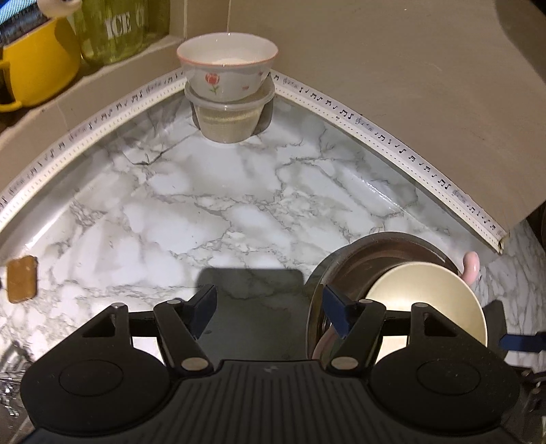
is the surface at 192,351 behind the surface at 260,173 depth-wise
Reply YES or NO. NO
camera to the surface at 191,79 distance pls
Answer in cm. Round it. I'd say 24 centimetres.
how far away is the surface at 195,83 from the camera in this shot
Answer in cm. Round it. That's 24 centimetres.
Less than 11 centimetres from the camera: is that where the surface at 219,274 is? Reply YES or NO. NO
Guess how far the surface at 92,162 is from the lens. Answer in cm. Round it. Roughly 25 centimetres from the viewpoint.
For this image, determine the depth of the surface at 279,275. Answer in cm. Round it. 25 centimetres or so.
